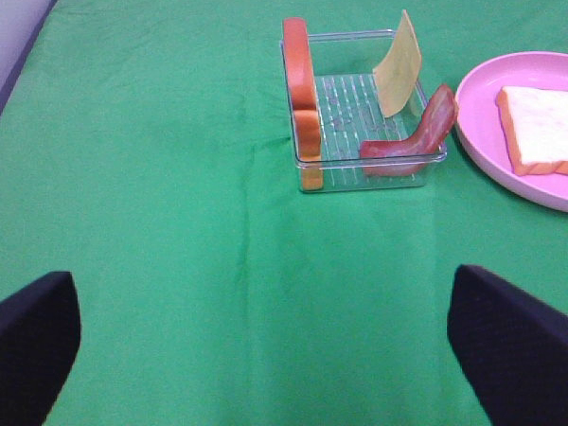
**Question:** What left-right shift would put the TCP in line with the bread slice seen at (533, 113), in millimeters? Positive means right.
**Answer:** 268

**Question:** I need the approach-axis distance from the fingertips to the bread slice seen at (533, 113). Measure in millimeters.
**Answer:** 347

